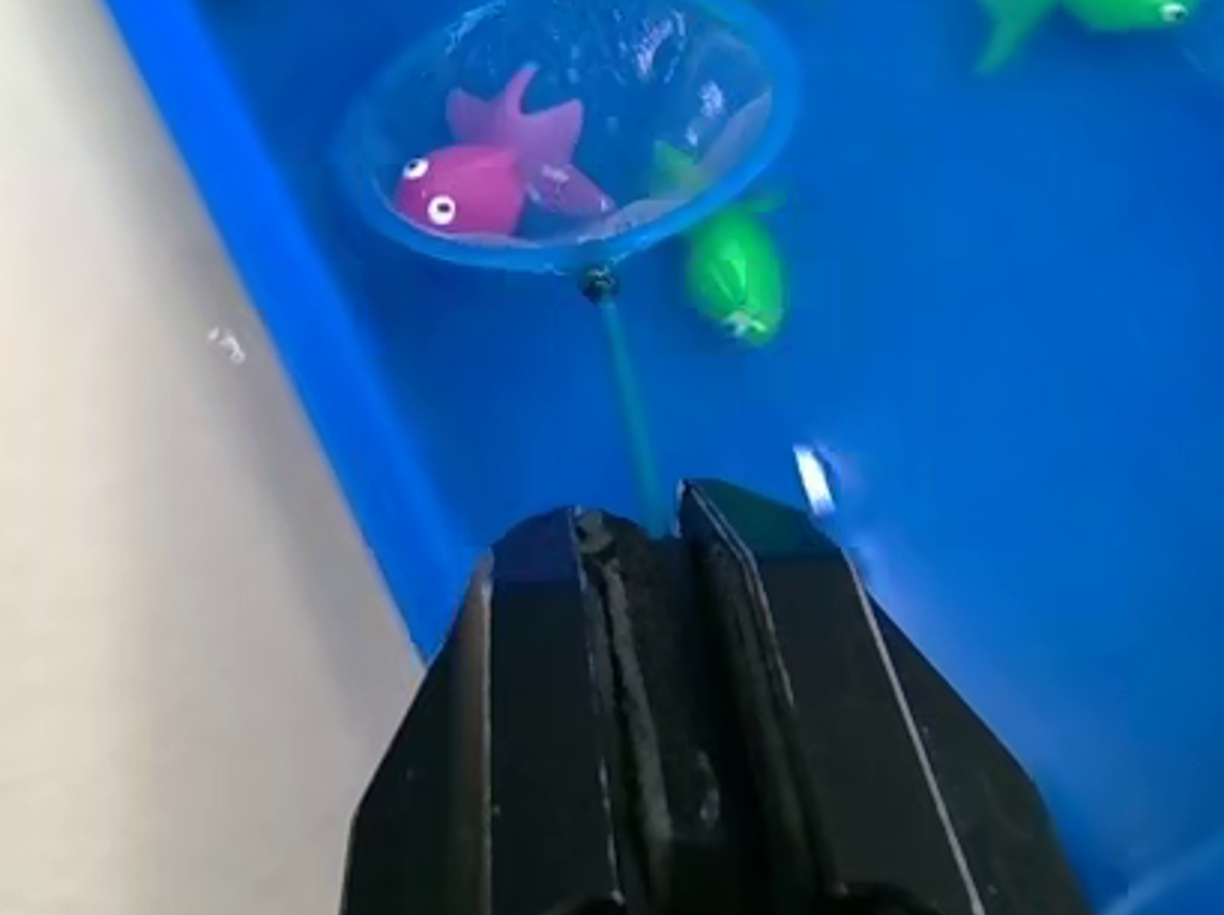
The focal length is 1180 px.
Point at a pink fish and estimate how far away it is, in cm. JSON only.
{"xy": [510, 156], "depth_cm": 18.1}
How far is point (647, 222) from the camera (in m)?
0.172
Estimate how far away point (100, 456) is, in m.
0.200
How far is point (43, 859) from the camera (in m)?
0.180
